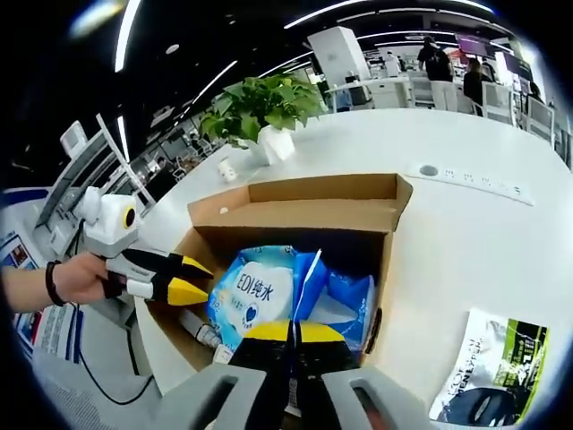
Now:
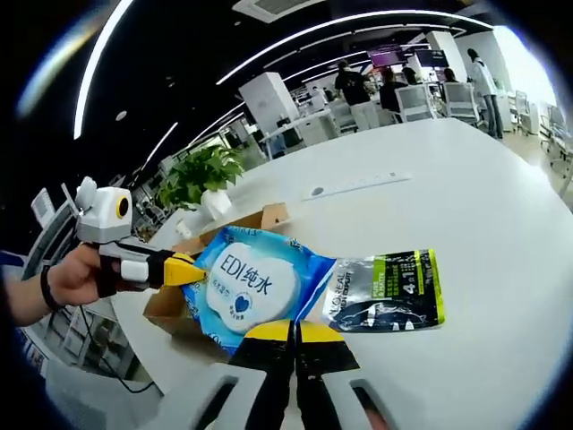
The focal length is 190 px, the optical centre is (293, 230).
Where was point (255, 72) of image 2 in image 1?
[327, 24]
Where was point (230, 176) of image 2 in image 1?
[301, 115]
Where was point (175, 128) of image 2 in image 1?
[233, 66]
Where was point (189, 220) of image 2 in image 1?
[236, 160]
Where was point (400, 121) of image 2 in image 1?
[480, 115]
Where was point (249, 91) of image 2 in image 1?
[319, 42]
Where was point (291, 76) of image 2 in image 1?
[365, 36]
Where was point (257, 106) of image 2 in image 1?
[326, 57]
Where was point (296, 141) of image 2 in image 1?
[363, 102]
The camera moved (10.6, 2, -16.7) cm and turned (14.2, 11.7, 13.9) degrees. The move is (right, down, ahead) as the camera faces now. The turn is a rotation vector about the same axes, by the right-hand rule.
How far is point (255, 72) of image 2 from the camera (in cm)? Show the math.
Match in image 1: (327, 24)
Lens distortion: too large to triangulate
Estimated depth: about 379.5 cm
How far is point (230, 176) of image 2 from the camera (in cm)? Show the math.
Match in image 1: (301, 115)
Lens distortion: too large to triangulate
Estimated depth: about 73.0 cm
